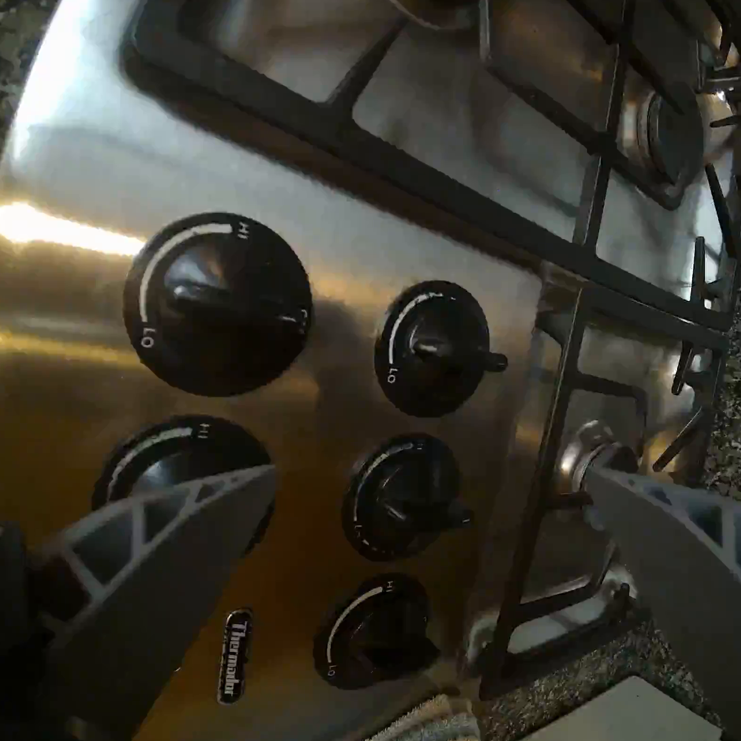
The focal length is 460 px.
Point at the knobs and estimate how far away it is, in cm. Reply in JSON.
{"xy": [218, 302], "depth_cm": 14.3}
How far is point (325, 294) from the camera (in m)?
0.192
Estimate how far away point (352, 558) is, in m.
0.216
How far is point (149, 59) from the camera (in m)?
0.123
